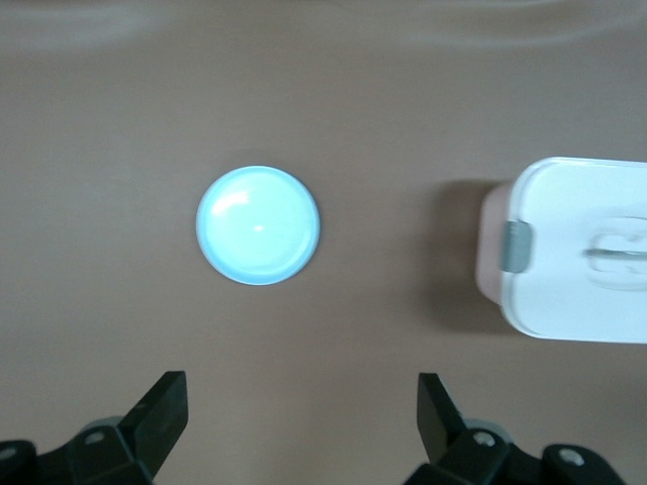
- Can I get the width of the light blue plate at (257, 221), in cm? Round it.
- roughly 19 cm
